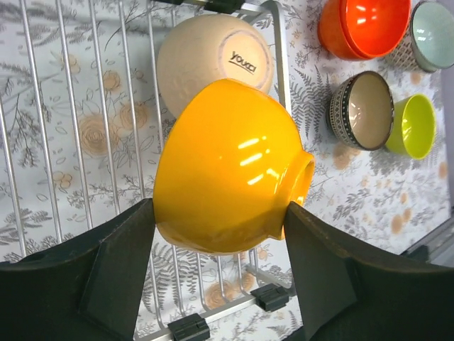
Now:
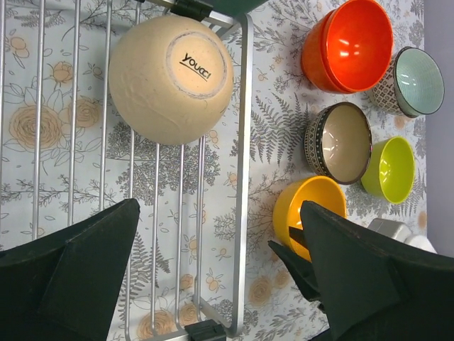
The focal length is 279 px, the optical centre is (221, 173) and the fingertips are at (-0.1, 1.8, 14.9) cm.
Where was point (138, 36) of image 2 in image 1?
[186, 40]
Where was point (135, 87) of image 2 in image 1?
[189, 89]
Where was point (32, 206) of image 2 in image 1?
[105, 206]
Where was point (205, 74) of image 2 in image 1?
[251, 68]
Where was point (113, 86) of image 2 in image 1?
[164, 89]
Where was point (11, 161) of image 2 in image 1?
[82, 169]
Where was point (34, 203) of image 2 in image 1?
[106, 203]
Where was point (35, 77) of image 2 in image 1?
[89, 89]
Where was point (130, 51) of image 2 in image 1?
[180, 56]
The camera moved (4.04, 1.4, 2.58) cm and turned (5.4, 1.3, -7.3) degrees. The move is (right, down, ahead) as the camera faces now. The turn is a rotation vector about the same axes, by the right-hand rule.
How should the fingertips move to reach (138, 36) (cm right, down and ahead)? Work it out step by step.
Same point in image 1: (186, 40)
Lens distortion: small
Without the rotation = (186, 40) rotated by (-5.4, -1.3, 7.3) degrees = (196, 67)
Parallax in x = 196 − 138 = 58 px
Pixels from centre = 196 − 221 = -25 px
Depth = (focal length × move right − pixels from centre × move ahead) / parallax = (279 × 4.04 − (-25) × 2.58) / 58 = (1127.16 − (-64.5)) / 58 = 1191.66 / 58 = 20.5 cm
Right of the camera = (x − centre x) × depth / focal length = (138 − 221) × 20.5 / 279 = -6.1 cm
Down from the camera = (y − centre y) × depth / focal length = (36 − 173) × 20.5 / 279 = -10.1 cm
From the fingertips = (right, down, depth) − fingertips = (-6.1, -10.1, 20.5) − (-0.1, 1.8, 14.9) = (-6.0, -11.9, 5.6) cm
Between the fingers? no
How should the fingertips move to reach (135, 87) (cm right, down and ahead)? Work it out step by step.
Same point in image 1: (189, 89)
Lens distortion: small
Without the rotation = (189, 89) rotated by (-5.4, -1.3, 7.3) degrees = (192, 113)
Parallax in x = 192 − 135 = 57 px
Pixels from centre = 192 − 221 = -29 px
Depth = (focal length × move right − pixels from centre × move ahead) / parallax = (279 × 4.04 − (-29) × 2.58) / 57 = (1127.16 − (-74.82)) / 57 = 1201.98 / 57 = 21.1 cm
Right of the camera = (x − centre x) × depth / focal length = (135 − 221) × 21.1 / 279 = -6.5 cm
Down from the camera = (y − centre y) × depth / focal length = (87 − 173) × 21.1 / 279 = -6.5 cm
From the fingertips = (right, down, depth) − fingertips = (-6.5, -6.5, 21.1) − (-0.1, 1.8, 14.9) = (-6.4, -8.3, 6.2) cm
Between the fingers? no
